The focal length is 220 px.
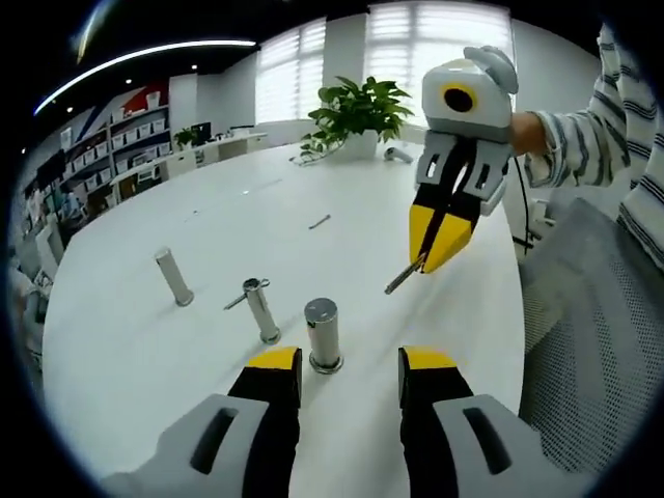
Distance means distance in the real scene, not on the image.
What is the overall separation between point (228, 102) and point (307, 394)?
5.557m

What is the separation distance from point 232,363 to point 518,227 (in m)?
2.588

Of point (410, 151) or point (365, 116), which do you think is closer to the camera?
point (365, 116)

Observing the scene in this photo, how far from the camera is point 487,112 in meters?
0.112

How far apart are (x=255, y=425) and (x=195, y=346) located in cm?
15.4

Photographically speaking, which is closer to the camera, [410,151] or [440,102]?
[440,102]

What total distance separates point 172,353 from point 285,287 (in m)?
0.140

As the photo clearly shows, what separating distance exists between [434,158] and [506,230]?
1.087ft

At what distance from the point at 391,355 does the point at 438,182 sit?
14.4 centimetres

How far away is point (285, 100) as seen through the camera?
112.63 inches

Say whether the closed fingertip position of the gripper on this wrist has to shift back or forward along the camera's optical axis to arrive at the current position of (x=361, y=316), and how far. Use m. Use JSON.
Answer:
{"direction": "forward", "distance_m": 0.081}

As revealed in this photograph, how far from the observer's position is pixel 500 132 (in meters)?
0.120

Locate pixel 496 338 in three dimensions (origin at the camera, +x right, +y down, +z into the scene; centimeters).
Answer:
(14.9, 8.5, 16.8)

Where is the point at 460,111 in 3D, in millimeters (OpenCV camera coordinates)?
(87, -108, 125)

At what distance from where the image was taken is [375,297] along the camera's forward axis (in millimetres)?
219

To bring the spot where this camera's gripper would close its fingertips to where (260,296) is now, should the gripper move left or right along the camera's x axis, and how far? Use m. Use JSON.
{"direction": "left", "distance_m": 0.062}

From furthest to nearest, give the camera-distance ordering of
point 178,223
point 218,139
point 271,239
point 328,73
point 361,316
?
point 218,139 → point 328,73 → point 178,223 → point 271,239 → point 361,316

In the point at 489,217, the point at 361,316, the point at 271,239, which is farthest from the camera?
the point at 489,217

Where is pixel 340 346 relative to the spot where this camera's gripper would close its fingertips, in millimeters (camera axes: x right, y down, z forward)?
(-8, 18, 55)

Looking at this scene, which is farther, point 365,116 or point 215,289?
point 365,116

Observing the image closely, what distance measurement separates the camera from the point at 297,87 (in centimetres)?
263.9

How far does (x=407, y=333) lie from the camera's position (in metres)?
0.181

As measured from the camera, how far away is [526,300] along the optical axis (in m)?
0.226

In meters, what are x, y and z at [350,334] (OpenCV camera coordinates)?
(0.004, 0.070, 0.180)

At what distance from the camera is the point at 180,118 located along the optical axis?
3.049 m

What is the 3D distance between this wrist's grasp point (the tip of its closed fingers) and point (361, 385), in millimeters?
47

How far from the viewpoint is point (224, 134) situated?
2950mm
